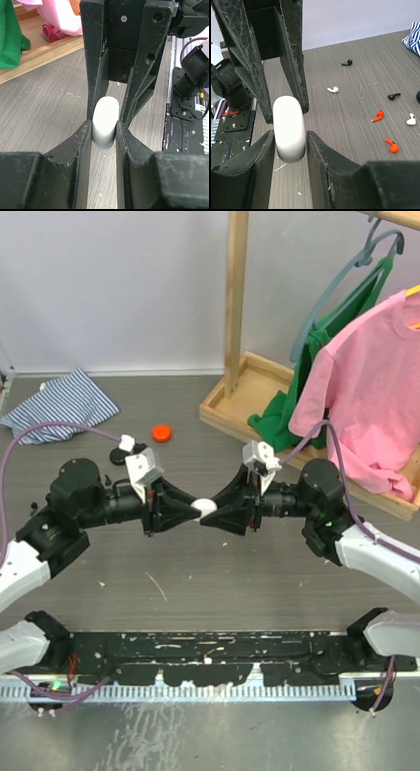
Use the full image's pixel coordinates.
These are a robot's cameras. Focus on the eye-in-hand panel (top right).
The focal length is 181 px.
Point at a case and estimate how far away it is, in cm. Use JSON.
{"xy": [290, 124], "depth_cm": 11.5}
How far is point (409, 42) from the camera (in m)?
0.53
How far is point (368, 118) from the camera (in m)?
0.41
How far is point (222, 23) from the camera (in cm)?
14.2
